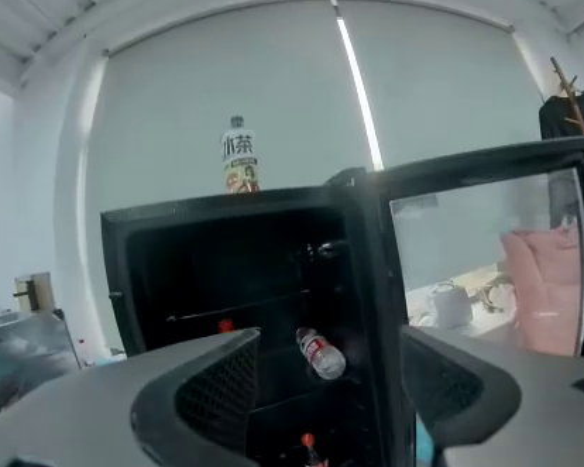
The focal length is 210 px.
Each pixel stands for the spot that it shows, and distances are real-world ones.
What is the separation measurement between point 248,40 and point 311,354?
1636 millimetres

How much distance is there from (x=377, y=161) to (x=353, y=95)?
1.350ft

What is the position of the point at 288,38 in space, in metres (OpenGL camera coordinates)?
(-0.076, 1.198, -1.035)

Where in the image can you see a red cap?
[308, 439]

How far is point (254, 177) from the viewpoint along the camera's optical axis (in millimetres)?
447

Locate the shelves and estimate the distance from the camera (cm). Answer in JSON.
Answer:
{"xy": [330, 387], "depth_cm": 39.7}

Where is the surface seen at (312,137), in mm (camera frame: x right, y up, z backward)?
(94, 493, -1027)

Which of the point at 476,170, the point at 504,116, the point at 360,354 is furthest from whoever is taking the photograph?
the point at 504,116

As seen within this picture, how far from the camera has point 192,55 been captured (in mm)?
1095

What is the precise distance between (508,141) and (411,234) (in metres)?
1.553

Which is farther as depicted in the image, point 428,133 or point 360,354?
point 428,133

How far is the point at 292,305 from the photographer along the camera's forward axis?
56.9 centimetres

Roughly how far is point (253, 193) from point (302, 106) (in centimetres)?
96.4

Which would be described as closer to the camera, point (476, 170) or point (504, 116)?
point (476, 170)

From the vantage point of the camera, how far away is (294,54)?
1032mm

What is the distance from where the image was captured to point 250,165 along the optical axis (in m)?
0.444

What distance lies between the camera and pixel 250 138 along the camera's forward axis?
0.450 meters

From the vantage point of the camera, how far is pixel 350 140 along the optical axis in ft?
3.310

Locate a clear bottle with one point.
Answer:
(320, 353)

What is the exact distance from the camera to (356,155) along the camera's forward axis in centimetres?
100.8
